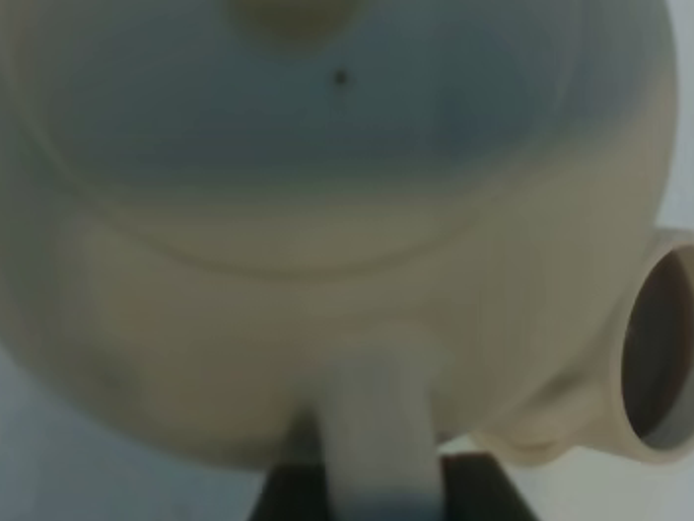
The spot at pixel (164,293) or the spot at pixel (635,441): which one is nearer the camera?
Answer:
the spot at pixel (164,293)
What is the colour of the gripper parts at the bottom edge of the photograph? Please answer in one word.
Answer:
Black
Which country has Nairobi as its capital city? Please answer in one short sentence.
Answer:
Nairobi is the capital city of Kenya.
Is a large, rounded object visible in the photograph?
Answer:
Yes, a large, rounded object is visible in the photograph.
Could you estimate how far the spot at pixel (237,131) is from the camera?
Answer:
13.1 cm
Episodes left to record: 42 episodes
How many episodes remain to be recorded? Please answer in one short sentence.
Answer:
There are 42 episodes left to record.
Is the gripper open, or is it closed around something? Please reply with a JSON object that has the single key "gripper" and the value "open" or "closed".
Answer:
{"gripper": "closed"}
Along the viewing direction, how far away is the spot at pixel (166,36)?
Answer:
13.3 cm
So is the brown teapot at (288,91) further from the camera than 30 cm, would you say?
Answer:
no
